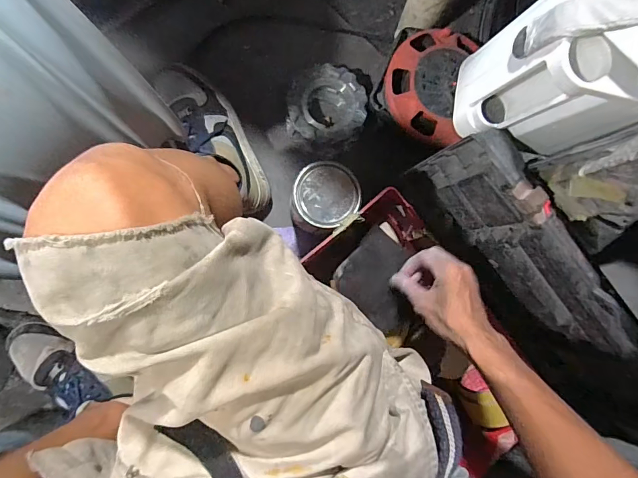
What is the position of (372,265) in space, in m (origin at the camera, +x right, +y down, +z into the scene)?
(0.081, 0.040, 0.591)

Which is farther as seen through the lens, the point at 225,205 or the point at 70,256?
the point at 225,205

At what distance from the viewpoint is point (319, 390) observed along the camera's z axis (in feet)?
0.899

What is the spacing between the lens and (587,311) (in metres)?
0.413

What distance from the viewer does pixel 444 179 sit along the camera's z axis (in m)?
0.490

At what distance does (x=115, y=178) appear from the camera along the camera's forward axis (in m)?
0.202

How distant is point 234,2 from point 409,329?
64.8cm

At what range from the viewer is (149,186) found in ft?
0.706

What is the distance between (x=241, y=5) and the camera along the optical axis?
699 mm

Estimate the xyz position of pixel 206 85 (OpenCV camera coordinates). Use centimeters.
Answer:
(-17.5, -23.8, 60.1)

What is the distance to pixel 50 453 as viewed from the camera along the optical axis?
38.7 cm

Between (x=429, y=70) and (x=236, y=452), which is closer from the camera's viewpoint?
(x=236, y=452)

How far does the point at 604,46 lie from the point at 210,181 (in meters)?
0.314

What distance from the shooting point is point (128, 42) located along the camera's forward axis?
637 mm

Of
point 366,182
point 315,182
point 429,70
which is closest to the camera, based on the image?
point 315,182

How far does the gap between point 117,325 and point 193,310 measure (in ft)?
0.122

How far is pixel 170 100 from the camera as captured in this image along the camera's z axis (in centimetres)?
59.8

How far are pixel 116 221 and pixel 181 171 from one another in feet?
0.256

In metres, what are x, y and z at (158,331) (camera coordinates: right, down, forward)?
(-0.086, 0.049, 0.208)

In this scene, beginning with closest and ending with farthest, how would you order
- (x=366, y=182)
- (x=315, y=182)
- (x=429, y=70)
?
1. (x=315, y=182)
2. (x=429, y=70)
3. (x=366, y=182)

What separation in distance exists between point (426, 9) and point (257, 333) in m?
0.639

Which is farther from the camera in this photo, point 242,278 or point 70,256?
point 242,278

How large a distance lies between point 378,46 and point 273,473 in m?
0.692
